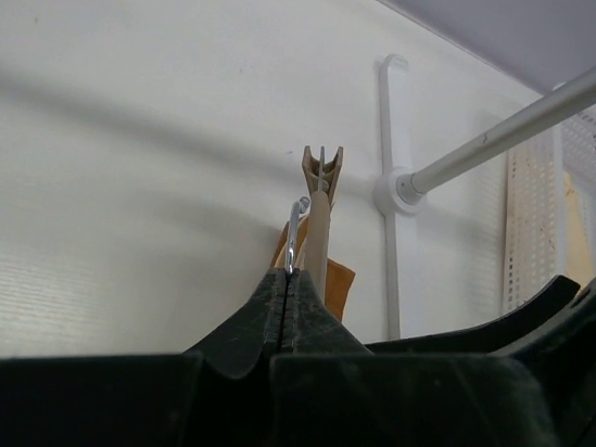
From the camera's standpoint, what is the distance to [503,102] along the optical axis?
64.7cm

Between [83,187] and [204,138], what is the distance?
0.12 meters

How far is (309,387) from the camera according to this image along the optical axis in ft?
0.10

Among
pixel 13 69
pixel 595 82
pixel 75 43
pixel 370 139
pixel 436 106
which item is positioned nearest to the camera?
pixel 595 82

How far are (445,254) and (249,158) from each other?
0.26m

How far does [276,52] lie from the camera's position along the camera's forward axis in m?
0.47

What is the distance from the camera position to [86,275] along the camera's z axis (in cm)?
32.6

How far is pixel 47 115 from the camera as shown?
0.35 meters

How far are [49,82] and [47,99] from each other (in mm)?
15

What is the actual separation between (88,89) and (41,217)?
0.12 metres

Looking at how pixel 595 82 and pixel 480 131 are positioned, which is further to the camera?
pixel 480 131

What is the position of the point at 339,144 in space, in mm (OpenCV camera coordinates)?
(46, -88, 476)

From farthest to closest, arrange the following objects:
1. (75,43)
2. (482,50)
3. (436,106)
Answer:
(482,50) > (436,106) > (75,43)

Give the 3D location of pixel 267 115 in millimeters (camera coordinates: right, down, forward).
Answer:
(-31, -112, 445)

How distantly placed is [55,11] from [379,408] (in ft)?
1.49

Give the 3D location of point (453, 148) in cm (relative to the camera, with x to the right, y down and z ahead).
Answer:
(20.7, -10.0, 56.2)

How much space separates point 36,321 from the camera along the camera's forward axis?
0.30 metres

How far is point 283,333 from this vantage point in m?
0.09

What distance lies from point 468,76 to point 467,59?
0.106ft

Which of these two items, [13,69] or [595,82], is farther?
[13,69]

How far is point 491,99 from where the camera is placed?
0.63 m

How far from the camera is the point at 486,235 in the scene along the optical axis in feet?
1.78

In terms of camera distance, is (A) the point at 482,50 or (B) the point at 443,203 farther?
(A) the point at 482,50
